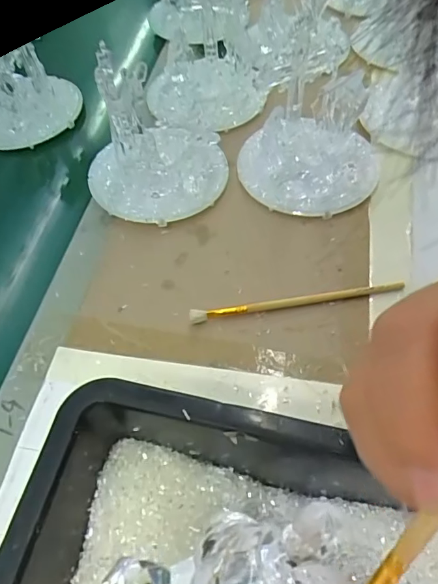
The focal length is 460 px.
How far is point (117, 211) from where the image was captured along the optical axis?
41.3 cm

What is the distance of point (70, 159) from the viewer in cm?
57.4

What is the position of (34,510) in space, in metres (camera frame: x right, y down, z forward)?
(-0.081, 0.095, 0.201)

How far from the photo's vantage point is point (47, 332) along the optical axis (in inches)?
13.96

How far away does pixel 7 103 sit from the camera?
1.572 ft

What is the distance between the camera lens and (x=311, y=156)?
0.421 meters

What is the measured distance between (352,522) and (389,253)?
0.694ft

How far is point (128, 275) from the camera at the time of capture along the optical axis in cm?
38.5

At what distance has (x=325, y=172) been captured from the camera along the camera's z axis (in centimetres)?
40.7

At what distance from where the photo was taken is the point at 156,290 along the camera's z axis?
1.235 feet

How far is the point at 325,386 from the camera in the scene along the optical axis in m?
0.319

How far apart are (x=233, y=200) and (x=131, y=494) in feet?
0.877

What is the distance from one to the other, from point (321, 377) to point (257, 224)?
152 mm

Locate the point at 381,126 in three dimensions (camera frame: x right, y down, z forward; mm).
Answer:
(161, -164, 457)

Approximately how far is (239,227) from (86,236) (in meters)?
0.137

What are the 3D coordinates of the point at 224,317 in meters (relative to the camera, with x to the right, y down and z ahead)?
(0.004, 0.020, 0.353)

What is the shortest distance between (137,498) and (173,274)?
18.4 centimetres

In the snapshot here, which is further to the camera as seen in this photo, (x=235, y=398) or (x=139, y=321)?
(x=139, y=321)

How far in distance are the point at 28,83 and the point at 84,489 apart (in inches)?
16.46

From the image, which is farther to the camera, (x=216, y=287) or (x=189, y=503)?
(x=216, y=287)

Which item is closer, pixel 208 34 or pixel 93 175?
pixel 93 175

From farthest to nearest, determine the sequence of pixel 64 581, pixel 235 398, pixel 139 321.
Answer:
pixel 139 321 → pixel 235 398 → pixel 64 581

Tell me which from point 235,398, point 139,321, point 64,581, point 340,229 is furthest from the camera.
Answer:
point 340,229
